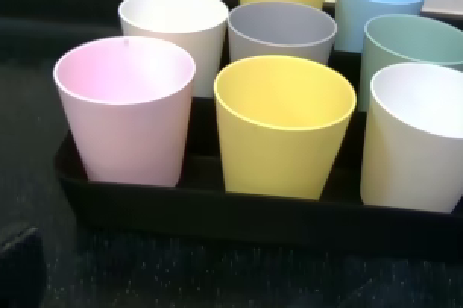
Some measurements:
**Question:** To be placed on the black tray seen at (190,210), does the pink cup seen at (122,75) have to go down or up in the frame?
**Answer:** down

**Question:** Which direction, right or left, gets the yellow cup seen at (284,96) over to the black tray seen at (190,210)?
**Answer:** left

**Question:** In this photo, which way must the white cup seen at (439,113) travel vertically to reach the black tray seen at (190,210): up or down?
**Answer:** down

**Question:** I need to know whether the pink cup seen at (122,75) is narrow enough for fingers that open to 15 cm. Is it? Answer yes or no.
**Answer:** yes

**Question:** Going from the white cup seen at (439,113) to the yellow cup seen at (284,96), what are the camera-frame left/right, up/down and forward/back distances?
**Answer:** left 9.4 cm, up 1.0 cm, back 0.3 cm

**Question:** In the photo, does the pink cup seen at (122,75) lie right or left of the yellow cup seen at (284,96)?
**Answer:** left

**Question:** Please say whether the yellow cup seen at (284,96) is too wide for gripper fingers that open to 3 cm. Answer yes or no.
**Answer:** yes

